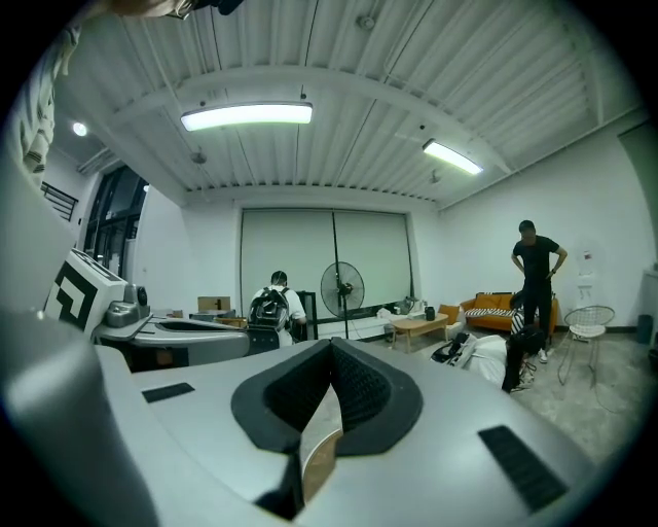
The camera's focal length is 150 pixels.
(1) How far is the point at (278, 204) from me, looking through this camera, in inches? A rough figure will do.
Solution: about 101 in
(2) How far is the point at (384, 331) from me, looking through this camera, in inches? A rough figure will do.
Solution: about 103 in
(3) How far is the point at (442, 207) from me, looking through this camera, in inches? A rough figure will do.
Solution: about 122 in
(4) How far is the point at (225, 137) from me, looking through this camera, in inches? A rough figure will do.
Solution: about 52 in
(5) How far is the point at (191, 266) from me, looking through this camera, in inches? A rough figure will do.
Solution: about 83 in
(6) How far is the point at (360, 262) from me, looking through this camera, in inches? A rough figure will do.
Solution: about 116 in
